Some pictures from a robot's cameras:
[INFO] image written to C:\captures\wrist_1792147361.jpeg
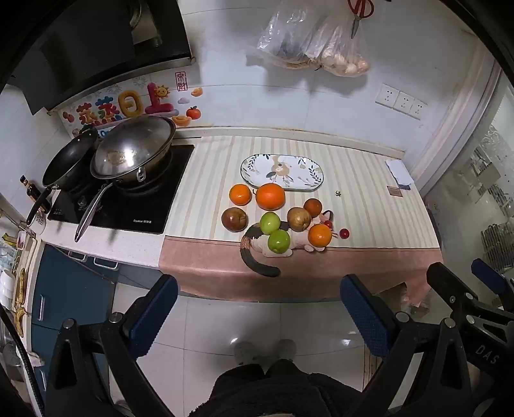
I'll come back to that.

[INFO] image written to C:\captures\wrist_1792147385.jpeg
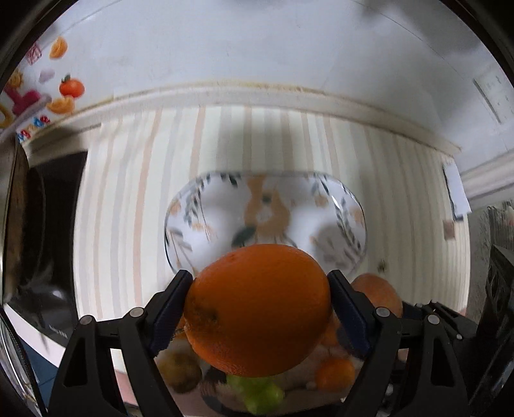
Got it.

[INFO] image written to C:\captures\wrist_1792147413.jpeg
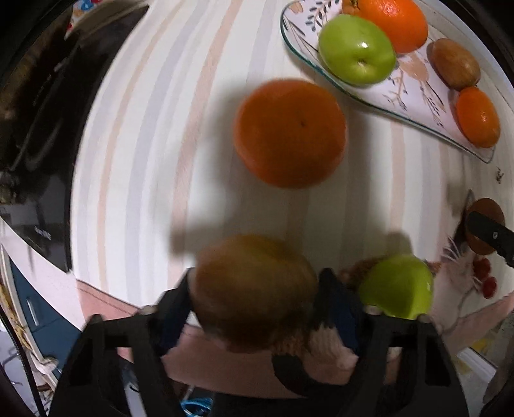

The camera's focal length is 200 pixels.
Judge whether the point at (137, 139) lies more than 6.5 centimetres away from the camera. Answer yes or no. Yes
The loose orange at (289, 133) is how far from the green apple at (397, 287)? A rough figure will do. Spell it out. Ten centimetres
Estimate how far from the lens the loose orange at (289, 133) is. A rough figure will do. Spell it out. Eight centimetres
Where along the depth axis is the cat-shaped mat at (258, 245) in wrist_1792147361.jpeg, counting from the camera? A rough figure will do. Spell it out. Fifty-two centimetres
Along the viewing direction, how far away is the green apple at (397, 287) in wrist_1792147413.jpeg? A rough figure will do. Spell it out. Nine centimetres
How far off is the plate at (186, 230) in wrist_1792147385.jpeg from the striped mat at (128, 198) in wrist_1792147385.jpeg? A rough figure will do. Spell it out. Twelve centimetres
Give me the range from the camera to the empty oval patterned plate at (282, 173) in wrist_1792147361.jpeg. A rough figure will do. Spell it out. Sixty-six centimetres
